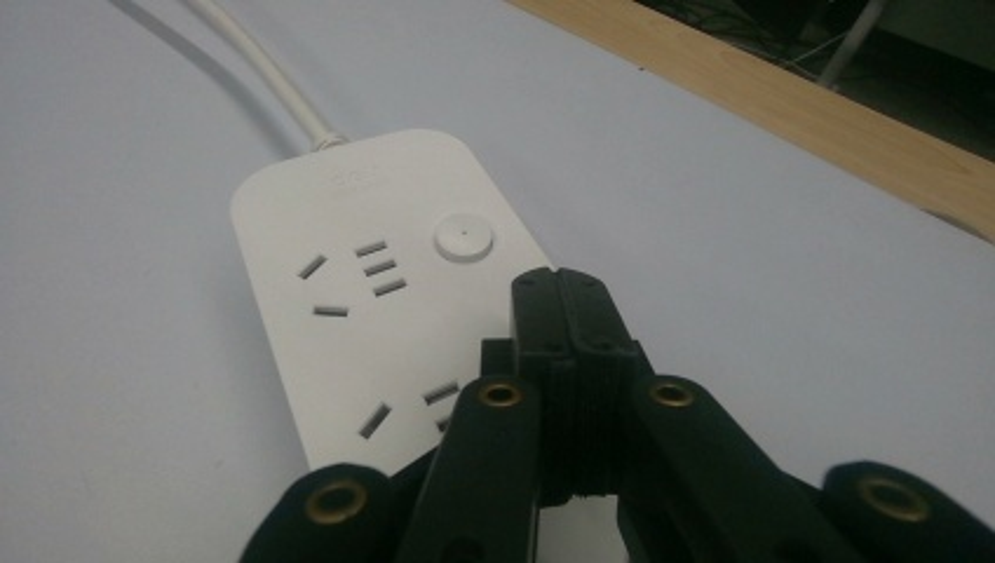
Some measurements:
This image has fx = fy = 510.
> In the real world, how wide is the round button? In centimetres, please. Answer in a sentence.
It's about 1.4 cm across.
